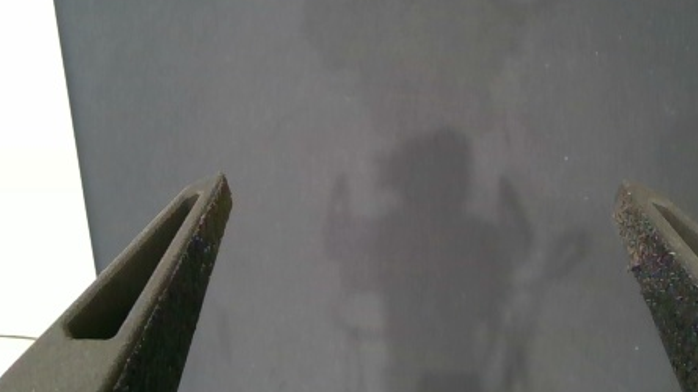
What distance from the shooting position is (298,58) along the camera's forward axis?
324 mm

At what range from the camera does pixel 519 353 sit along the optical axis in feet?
1.073

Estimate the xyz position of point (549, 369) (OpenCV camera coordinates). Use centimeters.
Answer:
(13.3, 11.5, 32.5)

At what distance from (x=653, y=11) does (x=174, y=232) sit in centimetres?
30.6

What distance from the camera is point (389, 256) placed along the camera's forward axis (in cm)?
33.3

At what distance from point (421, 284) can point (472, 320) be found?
0.137 feet

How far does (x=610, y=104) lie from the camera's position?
30.0 cm

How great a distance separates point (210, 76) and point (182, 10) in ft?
0.145

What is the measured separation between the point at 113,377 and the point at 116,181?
1.014 feet

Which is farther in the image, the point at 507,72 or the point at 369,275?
the point at 369,275

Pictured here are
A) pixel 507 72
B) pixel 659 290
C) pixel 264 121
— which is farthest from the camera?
pixel 264 121

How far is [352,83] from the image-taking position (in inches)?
12.67

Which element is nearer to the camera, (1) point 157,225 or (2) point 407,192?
(1) point 157,225

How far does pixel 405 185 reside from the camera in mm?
325

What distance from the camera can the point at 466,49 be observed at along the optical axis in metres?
0.308

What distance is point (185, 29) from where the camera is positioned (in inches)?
13.06

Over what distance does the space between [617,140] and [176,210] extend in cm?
28.0

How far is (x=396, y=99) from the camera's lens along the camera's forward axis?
0.319 meters

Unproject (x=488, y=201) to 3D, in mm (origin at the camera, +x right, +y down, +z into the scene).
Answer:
(89, 4, 318)

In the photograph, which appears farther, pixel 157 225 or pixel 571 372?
pixel 571 372

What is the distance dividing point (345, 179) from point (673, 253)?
0.807 ft

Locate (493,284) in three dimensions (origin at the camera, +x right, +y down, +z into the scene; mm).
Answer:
(94, 58, 324)

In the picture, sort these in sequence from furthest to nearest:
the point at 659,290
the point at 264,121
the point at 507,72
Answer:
the point at 264,121 → the point at 507,72 → the point at 659,290
